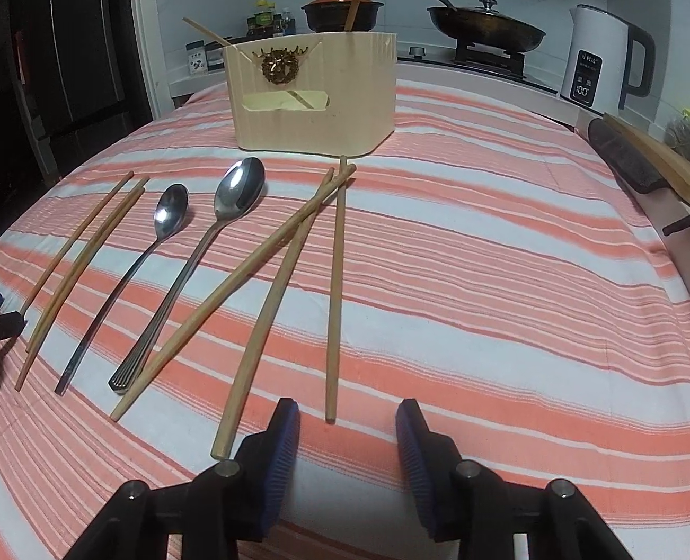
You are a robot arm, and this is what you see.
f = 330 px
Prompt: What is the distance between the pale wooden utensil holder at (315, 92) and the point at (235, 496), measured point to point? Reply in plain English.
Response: Close to 12in.

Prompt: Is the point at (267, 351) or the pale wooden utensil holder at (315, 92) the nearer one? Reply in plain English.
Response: The point at (267, 351) sits closer.

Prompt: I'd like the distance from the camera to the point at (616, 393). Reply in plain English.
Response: Approximately 5in.

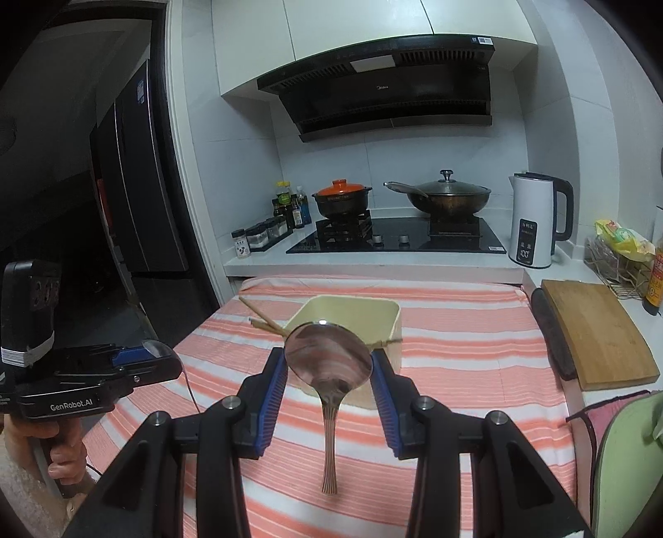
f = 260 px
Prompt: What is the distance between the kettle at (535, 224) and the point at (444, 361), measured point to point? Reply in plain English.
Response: Close to 17in.

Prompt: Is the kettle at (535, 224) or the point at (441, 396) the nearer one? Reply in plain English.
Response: The point at (441, 396) sits closer.

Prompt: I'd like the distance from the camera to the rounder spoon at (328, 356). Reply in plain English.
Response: Approximately 4in.

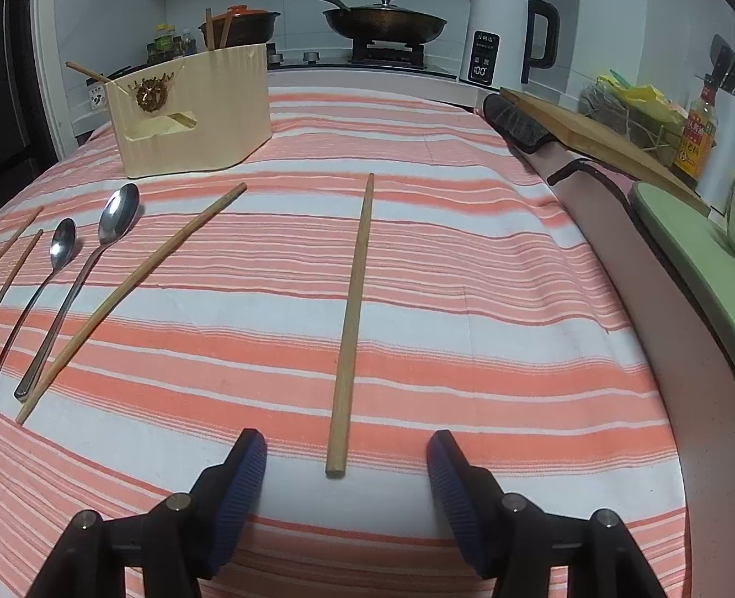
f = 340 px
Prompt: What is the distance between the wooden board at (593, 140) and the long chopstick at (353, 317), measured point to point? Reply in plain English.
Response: Close to 11in.

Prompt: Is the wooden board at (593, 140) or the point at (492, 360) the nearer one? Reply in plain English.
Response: The point at (492, 360) sits closer.

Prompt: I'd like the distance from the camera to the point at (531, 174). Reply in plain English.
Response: Approximately 13in.

